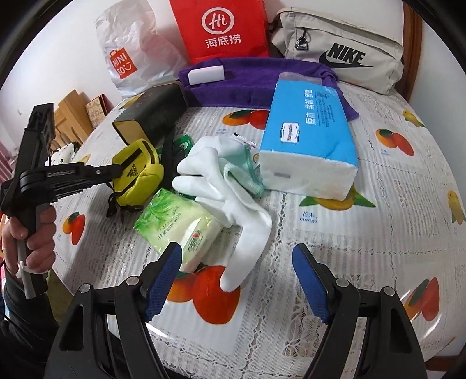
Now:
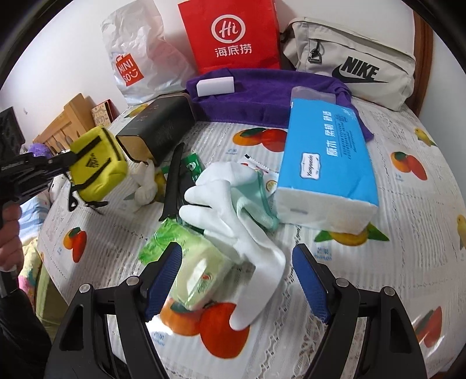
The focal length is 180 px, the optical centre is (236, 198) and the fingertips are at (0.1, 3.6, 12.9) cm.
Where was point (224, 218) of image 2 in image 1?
[212, 181]
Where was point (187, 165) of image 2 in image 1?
[179, 145]
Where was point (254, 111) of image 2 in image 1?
[243, 95]
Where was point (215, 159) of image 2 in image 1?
[205, 136]
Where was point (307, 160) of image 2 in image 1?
[287, 128]
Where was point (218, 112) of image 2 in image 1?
[209, 97]
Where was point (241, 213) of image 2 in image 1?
[228, 176]
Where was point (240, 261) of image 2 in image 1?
[229, 225]
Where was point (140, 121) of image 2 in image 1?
[136, 107]
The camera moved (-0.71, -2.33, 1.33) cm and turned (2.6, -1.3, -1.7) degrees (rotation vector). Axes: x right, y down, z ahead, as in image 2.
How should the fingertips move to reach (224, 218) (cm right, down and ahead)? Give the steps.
Match in image 1: (212, 181)
Lens distortion: small
Corrected for the turn = (212, 181) rotated by (-2.6, 1.3, 1.7) degrees = (217, 189)
Disparity in y = 189 - 218 = -29 px
Pixels from centre = 189 - 198 = -9 px
Depth = (focal length · move down - pixels from centre · move ahead) / disparity = (180 · (-2.33) - (-9) · 1.33) / (-29) = (-419.4 - (-11.97)) / (-29) = -407.43 / (-29) = 14.0 cm
Right of the camera = (x - centre x) · depth / focal length = (224 - 236) · 14.0 / 180 = -0.9 cm
Down from the camera = (y - centre y) · depth / focal length = (218 - 198) · 14.0 / 180 = 1.6 cm
From the fingertips = (right, down, depth) - fingertips = (-0.9, 1.6, 14.0) - (0.1, 3.6, 12.9) = (-1.0, -2.0, 1.1) cm
Would the fingertips close on that exact spot? no
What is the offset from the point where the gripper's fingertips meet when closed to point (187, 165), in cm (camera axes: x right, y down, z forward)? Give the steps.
Match in image 1: (179, 145)
Lens distortion: too large to triangulate
Estimated depth ≈ 22.8 cm
Right of the camera ≈ -6.5 cm
Down from the camera ≈ -4.4 cm
From the fingertips = (right, down, depth) - fingertips = (-6.5, -4.4, 22.8) - (0.1, 3.6, 12.9) = (-6.6, -8.0, 9.9) cm
Would the fingertips close on that exact spot? no
